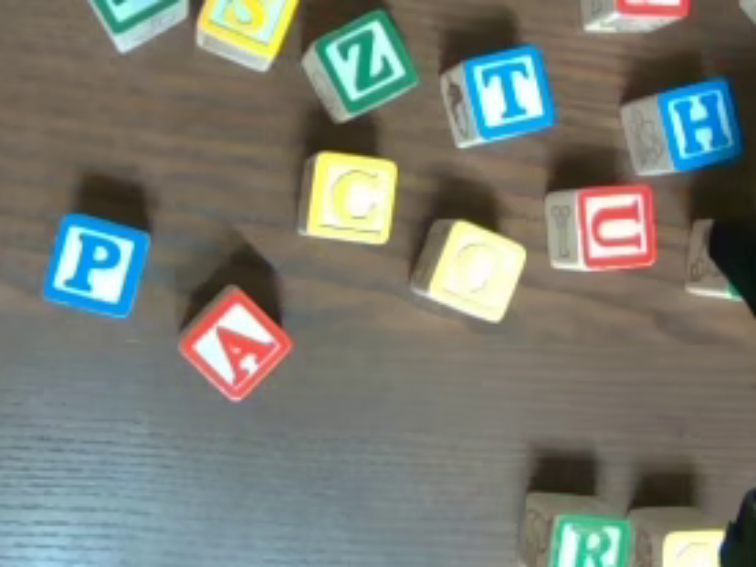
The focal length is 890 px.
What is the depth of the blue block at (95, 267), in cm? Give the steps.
True size ≈ 3.1 cm
Edge pixels: (85, 311), (107, 223)
Size in pixels = √((107 - 85)² + (311 - 223)²) = 91 px
Distance = focal length × true size / size in pixels = 890 × 3.1 / 91 = 30.3 cm
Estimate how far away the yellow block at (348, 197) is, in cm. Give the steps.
True size ≈ 3.2 cm
Edge pixels: (305, 192), (392, 203)
Size in pixels = √((392 - 305)² + (203 - 192)²) = 88 px
Distance = focal length × true size / size in pixels = 890 × 3.2 / 88 = 32.4 cm
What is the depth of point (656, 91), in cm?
36.9
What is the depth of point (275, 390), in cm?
34.5
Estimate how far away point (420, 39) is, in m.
0.355
